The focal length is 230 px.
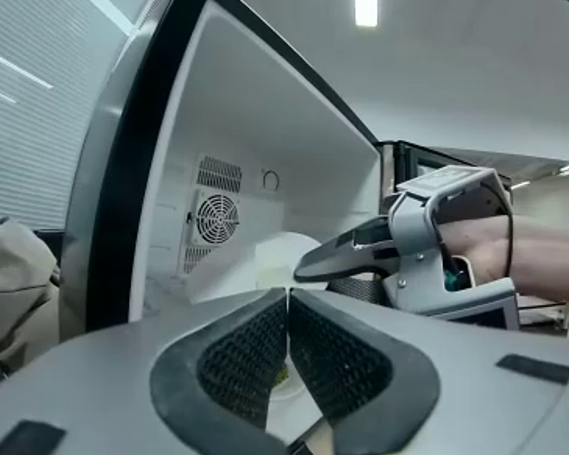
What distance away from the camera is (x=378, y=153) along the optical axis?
392 millimetres

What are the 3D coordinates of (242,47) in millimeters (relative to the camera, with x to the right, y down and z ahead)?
(-35, -144, 152)

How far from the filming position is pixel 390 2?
164.4 cm

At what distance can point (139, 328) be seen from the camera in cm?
7.7

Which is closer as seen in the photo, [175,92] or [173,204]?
[175,92]

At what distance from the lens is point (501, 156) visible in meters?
2.178

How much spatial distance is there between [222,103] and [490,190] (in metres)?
0.286

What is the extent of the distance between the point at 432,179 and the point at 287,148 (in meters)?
0.274

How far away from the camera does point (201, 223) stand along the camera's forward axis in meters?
0.358

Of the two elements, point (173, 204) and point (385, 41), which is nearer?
point (173, 204)

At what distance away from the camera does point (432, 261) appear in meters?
0.137

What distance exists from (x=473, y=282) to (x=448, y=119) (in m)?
3.071

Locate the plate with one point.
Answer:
[286, 256]

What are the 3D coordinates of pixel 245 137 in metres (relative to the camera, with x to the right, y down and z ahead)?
(-0.065, -0.145, 0.361)

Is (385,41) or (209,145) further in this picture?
(385,41)

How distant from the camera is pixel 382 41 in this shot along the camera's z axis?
221.5 centimetres

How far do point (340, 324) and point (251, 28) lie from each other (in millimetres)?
204

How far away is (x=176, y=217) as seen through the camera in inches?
13.17
